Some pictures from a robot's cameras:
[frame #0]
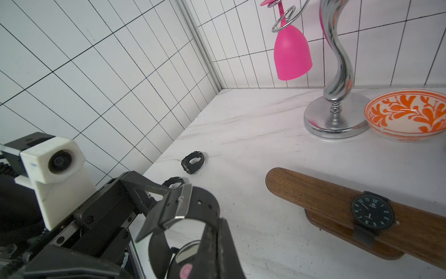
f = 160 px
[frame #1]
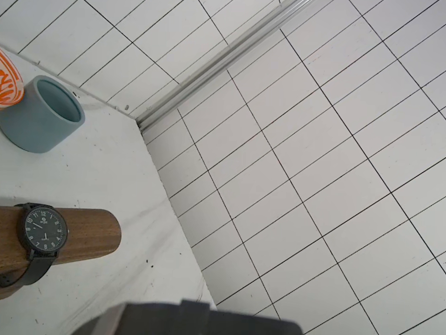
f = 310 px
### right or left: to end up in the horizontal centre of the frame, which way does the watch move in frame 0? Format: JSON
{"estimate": "left"}

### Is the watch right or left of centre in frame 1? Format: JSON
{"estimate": "left"}

